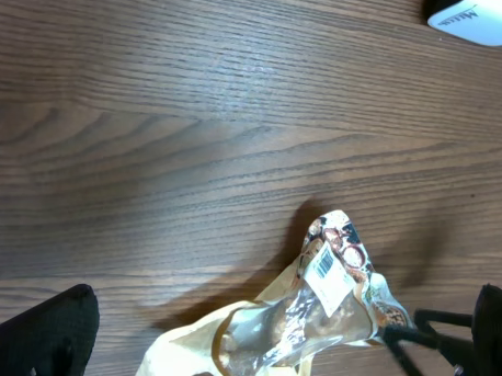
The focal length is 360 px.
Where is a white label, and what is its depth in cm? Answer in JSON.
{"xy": [330, 282], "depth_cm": 28.7}
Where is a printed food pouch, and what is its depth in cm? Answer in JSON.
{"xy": [326, 306], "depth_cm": 28.6}
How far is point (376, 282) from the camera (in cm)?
31.0
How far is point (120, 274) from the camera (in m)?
0.27
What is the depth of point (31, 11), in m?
0.21
